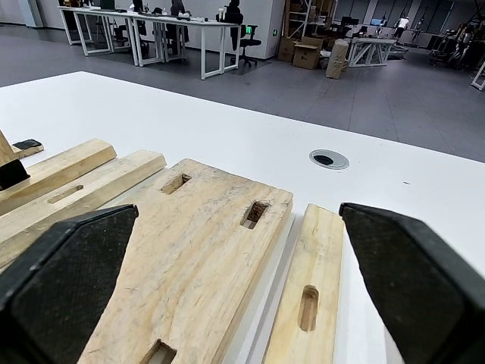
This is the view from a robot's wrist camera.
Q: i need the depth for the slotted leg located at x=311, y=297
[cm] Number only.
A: 16.4
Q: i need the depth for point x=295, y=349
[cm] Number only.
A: 13.2
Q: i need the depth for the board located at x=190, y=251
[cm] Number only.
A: 17.2
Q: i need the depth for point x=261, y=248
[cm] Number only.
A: 18.0
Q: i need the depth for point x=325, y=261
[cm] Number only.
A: 18.1
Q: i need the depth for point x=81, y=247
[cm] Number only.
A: 6.5
